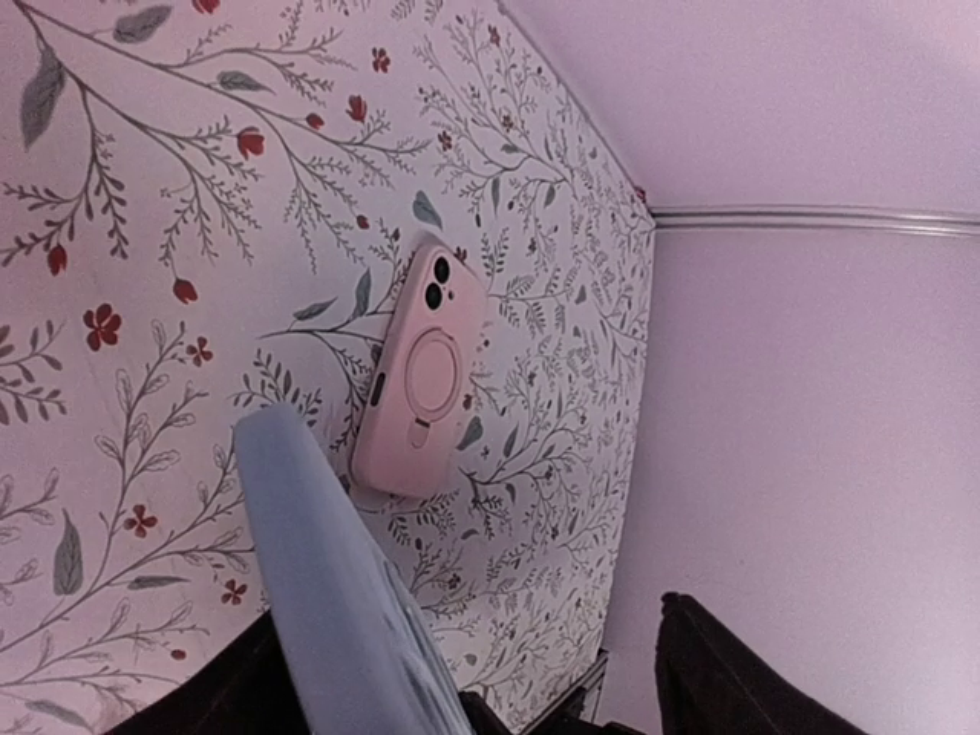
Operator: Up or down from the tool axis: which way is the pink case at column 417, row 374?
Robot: down
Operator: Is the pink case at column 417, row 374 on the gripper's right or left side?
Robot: left
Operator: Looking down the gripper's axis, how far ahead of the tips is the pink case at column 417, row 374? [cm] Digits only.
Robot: 21
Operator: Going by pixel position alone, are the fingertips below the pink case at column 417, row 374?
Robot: yes
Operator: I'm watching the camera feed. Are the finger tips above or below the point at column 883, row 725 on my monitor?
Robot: above
